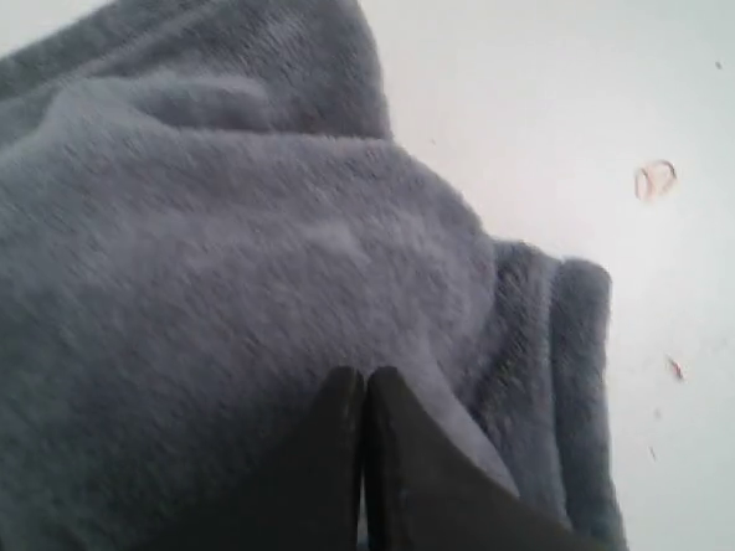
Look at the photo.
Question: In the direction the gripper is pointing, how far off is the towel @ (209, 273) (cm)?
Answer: 3.7 cm

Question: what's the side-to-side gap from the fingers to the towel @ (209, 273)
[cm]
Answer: 3.6 cm left

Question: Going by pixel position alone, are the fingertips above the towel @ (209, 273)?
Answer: no

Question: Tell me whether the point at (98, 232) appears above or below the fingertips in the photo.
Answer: above

